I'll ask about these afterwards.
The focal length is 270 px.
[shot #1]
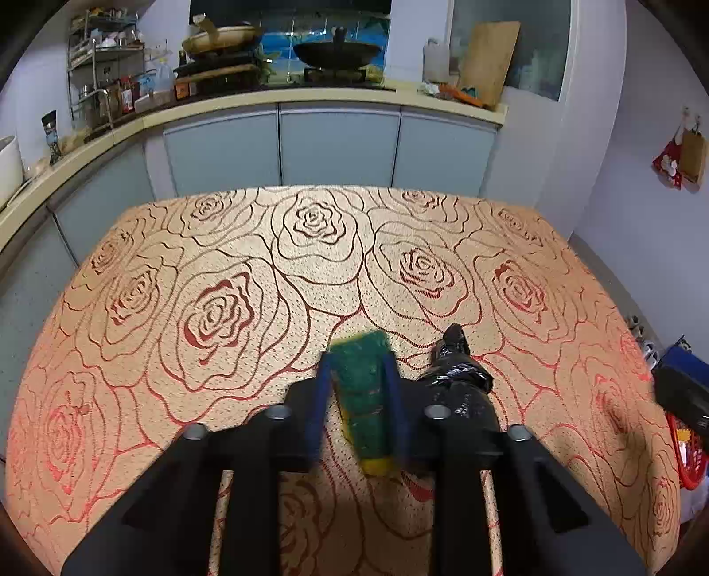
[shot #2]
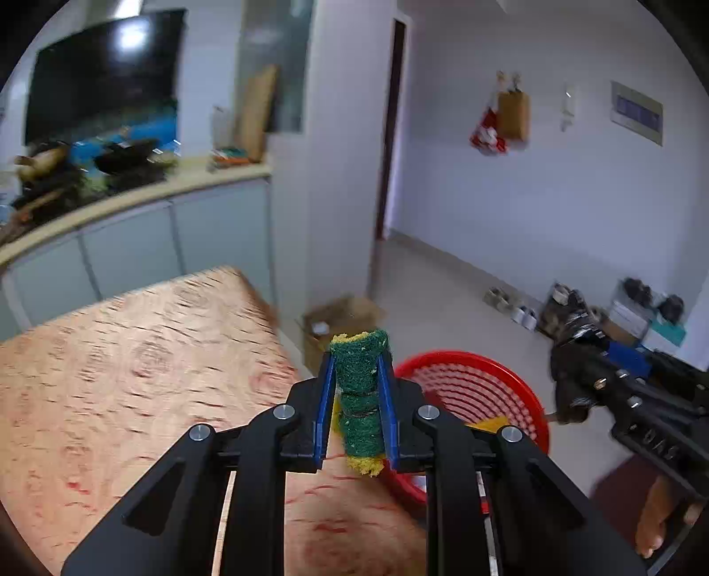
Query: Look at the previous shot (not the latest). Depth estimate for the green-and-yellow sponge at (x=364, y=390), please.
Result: 111mm
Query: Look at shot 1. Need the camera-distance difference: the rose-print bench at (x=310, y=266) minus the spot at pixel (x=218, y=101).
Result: -327mm
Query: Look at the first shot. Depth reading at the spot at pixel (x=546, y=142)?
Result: 567mm
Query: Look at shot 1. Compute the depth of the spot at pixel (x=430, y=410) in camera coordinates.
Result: 78mm
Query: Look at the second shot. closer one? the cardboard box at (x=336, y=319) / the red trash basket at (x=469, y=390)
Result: the red trash basket
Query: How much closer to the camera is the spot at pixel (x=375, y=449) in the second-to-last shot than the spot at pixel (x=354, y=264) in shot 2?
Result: 979mm
